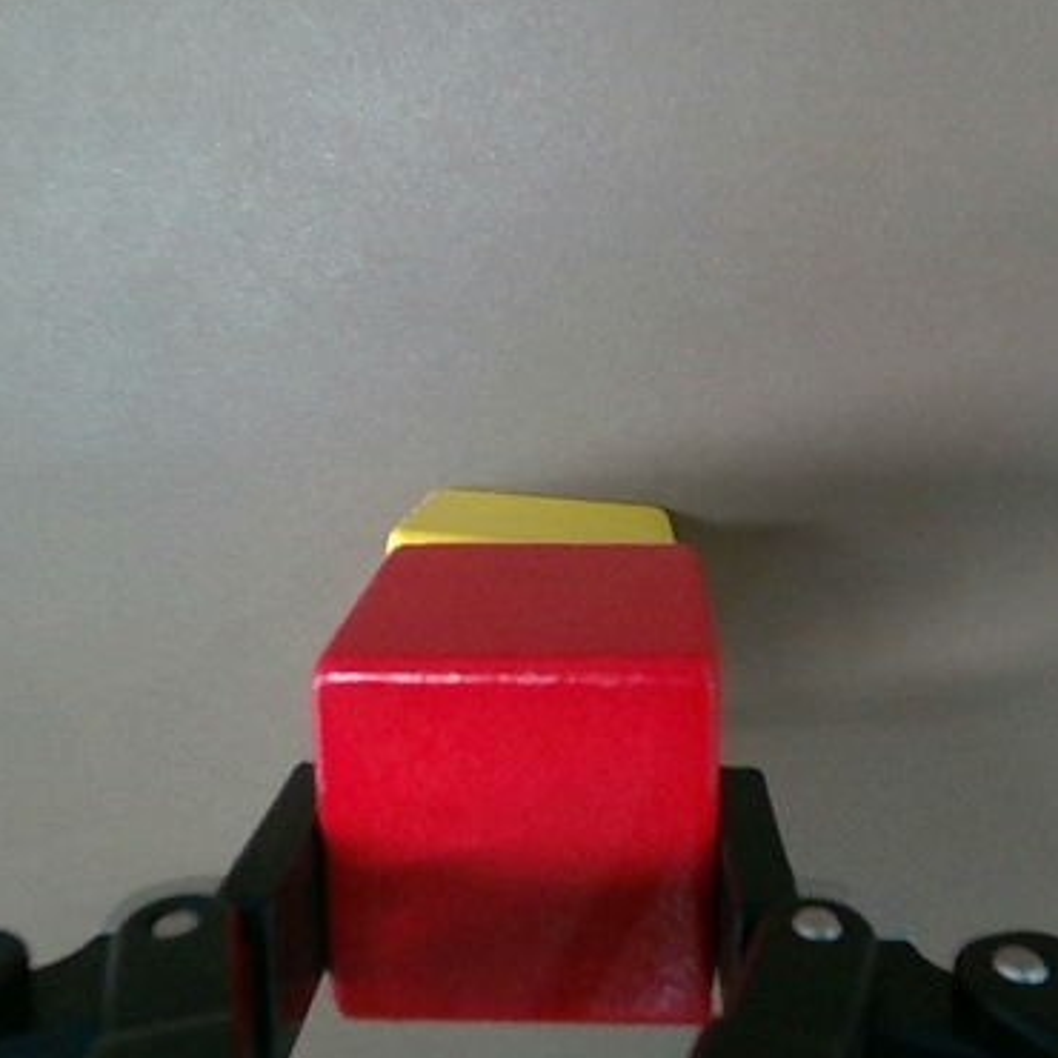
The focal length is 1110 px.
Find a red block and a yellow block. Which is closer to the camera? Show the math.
Red block: pixel (513, 696), depth ~ 13.1 cm
Yellow block: pixel (456, 516), depth ~ 21.2 cm
Comparison: 13.1 < 21.2
Closer: red block
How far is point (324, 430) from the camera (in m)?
0.231
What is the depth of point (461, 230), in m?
0.227
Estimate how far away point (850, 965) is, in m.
0.108
